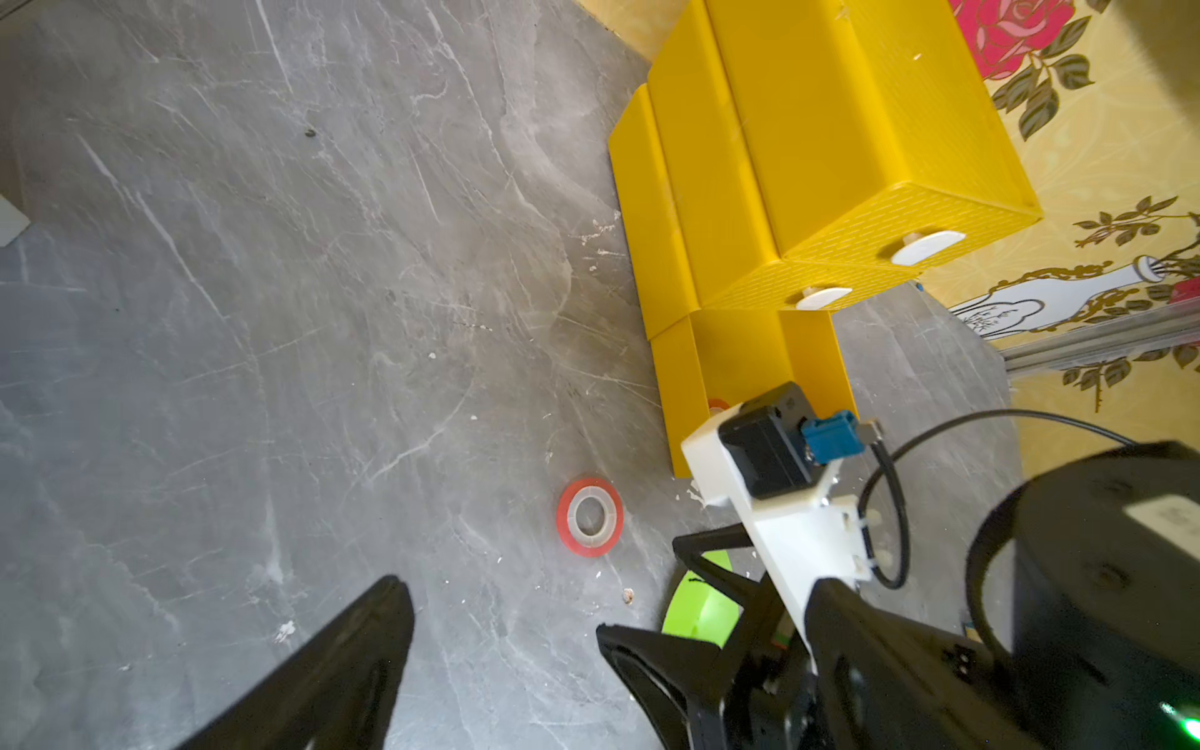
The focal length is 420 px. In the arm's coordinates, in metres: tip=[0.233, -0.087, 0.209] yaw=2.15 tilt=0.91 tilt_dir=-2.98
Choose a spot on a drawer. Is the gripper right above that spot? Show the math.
Drawer: at (748, 364)
Spot straight below the gripper: (456, 551)
Error right in the picture ~ 0.276 m
Error up in the picture ~ 0.161 m
Picture right, in the arm's axes = (cos(yaw), sin(yaw)) = (cos(2.15), sin(2.15)) = (-0.547, 0.837)
Picture up, in the arm's axes = (-sin(yaw), cos(yaw)) = (-0.837, -0.547)
Move = error right * picture right + error up * picture up = 0.276 * (-0.547, 0.837) + 0.161 * (-0.837, -0.547) = (-0.286, 0.143) m
Goal = tip + move = (0.233, -0.087) + (-0.286, 0.143) = (-0.053, 0.056) m
Length of the move = sqrt((-0.286)**2 + 0.143**2) = 0.320 m
Lined up (within 0.02 m)? 0.320 >= 0.02, so no
